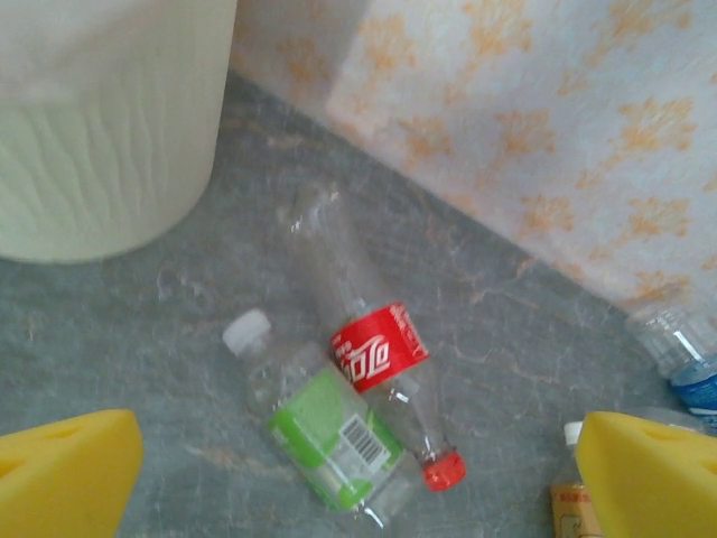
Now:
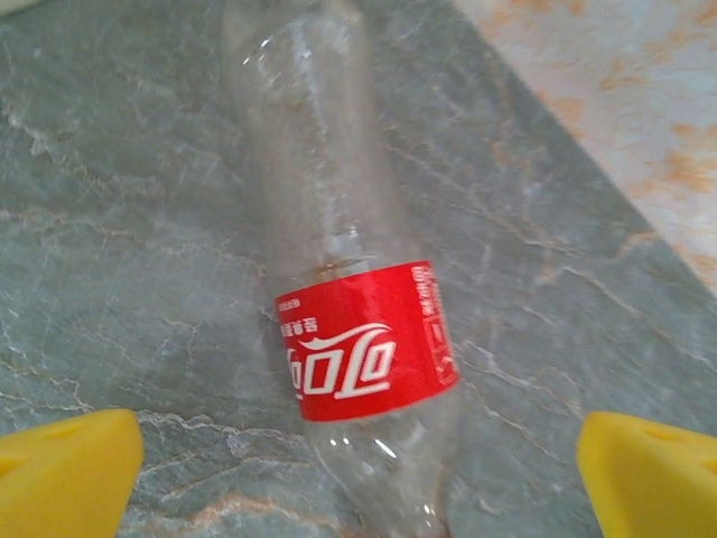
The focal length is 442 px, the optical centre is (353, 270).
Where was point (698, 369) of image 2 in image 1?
[585, 331]
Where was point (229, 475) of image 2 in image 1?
hidden
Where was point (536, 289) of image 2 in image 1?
[472, 307]
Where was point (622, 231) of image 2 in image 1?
[514, 262]
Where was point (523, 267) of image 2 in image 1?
[462, 295]
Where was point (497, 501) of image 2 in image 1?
[484, 430]
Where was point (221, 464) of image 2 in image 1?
hidden
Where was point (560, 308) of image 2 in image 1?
[490, 314]
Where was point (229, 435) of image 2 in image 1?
hidden
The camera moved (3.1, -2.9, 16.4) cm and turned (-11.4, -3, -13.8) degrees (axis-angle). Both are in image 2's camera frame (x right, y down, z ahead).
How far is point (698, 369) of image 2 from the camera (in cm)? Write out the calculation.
Match in image 1: (585, 331)
Lens distortion: small
Without the rotation = (585, 331) rotated by (11.4, 3, 13.8) degrees = (599, 301)
Disparity in x = 599 - 698 = -99 px
Pixels from centre = 599 - 353 = 246 px
Depth = (focal length * move right - pixels from centre * move ahead) / disparity = (442 * 3.1 - 246 * 16.4) / (-99) = (1370.2 - 4034.4) / (-99) = -2664.2 / (-99) = 26.9 cm
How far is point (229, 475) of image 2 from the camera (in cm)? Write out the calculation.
Match in image 1: hidden, so can't triangulate
Estimated depth: about 17.7 cm
